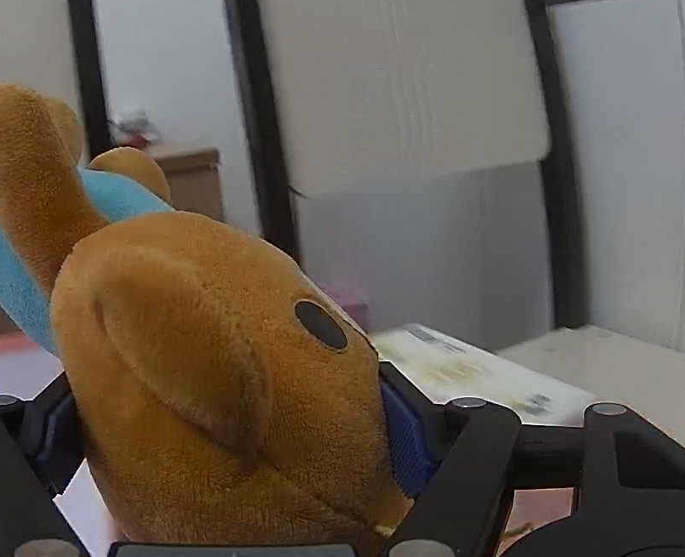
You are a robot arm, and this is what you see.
Q1. Depth of pixel <366, 497> from the viewer, in cm? Return JSON.
A1. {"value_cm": 11.8}

Q2. Camera distance of pixel <626, 176>, in cm? Return JSON.
A2. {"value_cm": 60.3}

Q3. Find which of pixel <460, 234> and pixel <62, 534> lies farther from the camera. Return JSON.
A3. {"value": "pixel <460, 234>"}

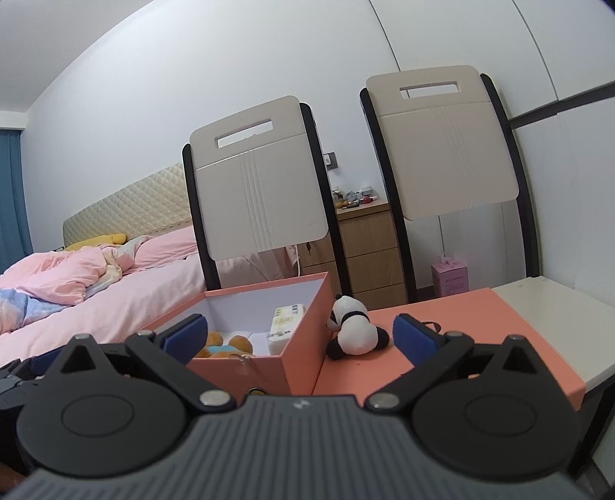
Q4. Depth of pixel <385, 30> from the viewer, in cm? Return JSON.
A4. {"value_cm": 122.5}

Q5. Camera distance of pixel <424, 77>, in cm? Return JSON.
A5. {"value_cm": 53.3}

Q6. Find which of pixel <383, 265> and pixel <241, 89> lies farther from the camera. Return JSON.
A6. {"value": "pixel <241, 89>"}

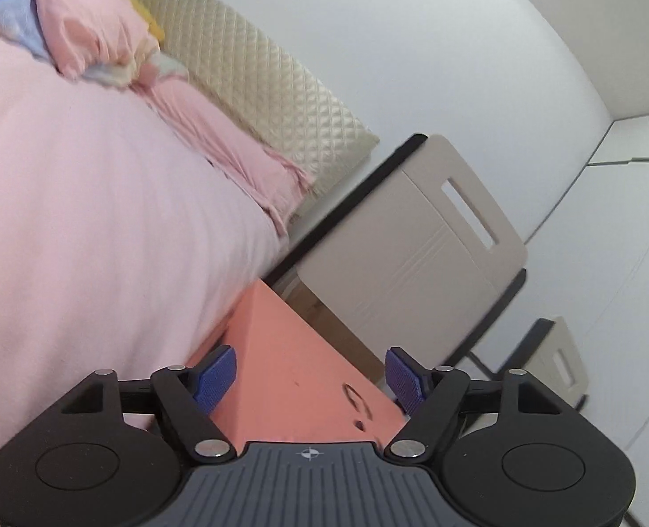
Q7. Depth of pixel <506, 347> from the viewer, in cm? Return JSON.
A7. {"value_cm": 115.9}

Q8. Camera distance of pixel <439, 396>, in cm? Return JSON.
A8. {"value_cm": 8.2}

Q9. Find which of pixel <295, 175> and pixel <324, 252> lies farther from the camera. Return JSON.
A9. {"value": "pixel <295, 175>"}

